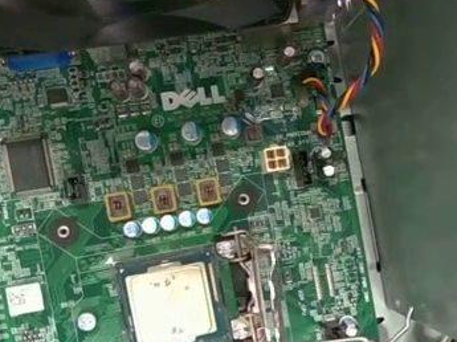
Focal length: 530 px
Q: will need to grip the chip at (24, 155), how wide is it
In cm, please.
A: 1.7 cm
